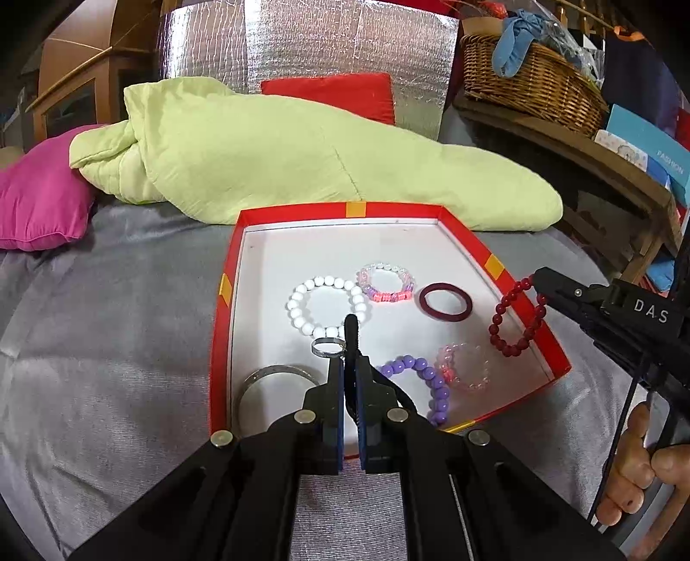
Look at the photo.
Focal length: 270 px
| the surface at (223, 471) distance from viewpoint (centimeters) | 5.0 |
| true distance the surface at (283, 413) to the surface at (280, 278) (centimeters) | 12.8 |
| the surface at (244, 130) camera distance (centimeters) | 25.6 |
